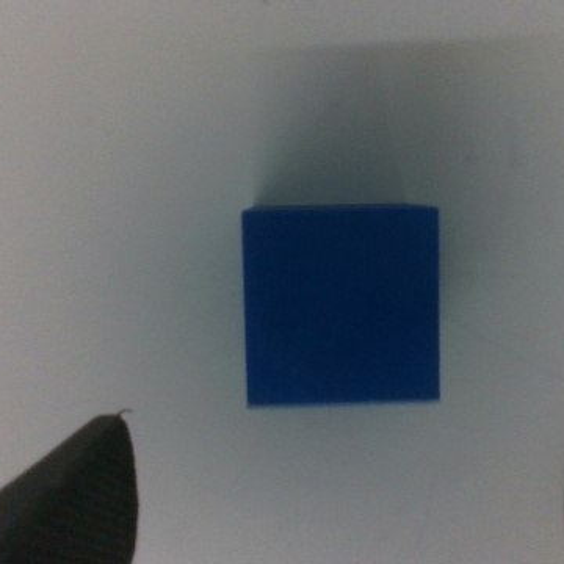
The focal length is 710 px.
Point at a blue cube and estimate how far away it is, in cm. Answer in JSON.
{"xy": [337, 259], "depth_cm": 18.1}
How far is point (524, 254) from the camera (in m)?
0.223
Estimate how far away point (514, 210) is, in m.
0.222
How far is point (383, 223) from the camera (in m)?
0.182
